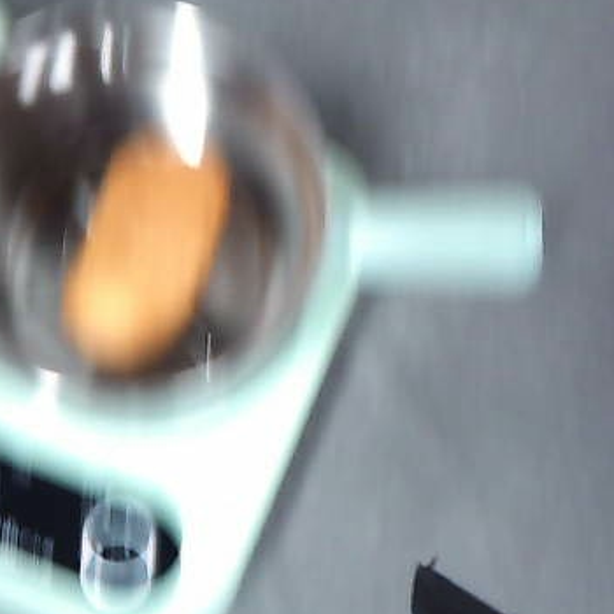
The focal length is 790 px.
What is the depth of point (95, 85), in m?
0.298
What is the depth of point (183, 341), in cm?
30.1
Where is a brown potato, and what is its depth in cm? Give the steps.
Location: (139, 271)
Endpoints: (103, 370), (181, 158)
Size in pixels = sqrt((181 - 103)**2 + (370 - 158)**2) = 226 px
True size ~ 8.6 cm
Depth = focal length * true size / size in pixels = 790 * 8.6 / 226 = 30.1 cm
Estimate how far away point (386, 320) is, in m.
0.423
